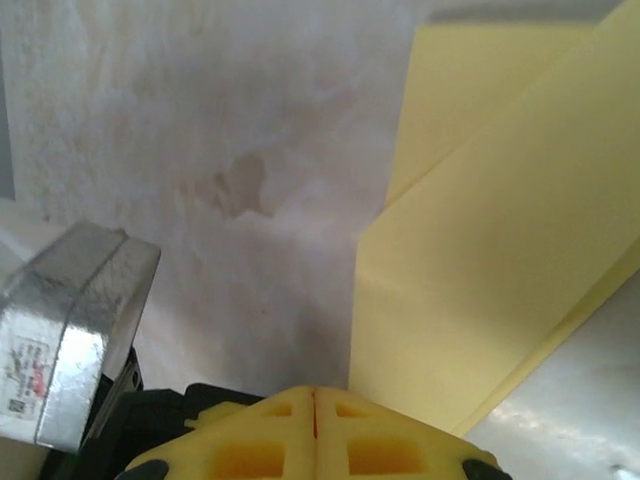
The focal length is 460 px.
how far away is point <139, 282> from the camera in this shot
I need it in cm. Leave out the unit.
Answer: 11
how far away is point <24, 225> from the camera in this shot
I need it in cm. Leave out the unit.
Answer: 12
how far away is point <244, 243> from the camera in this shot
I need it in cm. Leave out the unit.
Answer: 20
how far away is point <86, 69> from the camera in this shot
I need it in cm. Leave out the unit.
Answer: 33
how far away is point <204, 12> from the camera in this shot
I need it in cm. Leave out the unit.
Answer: 20
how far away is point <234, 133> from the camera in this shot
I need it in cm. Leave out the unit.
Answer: 20
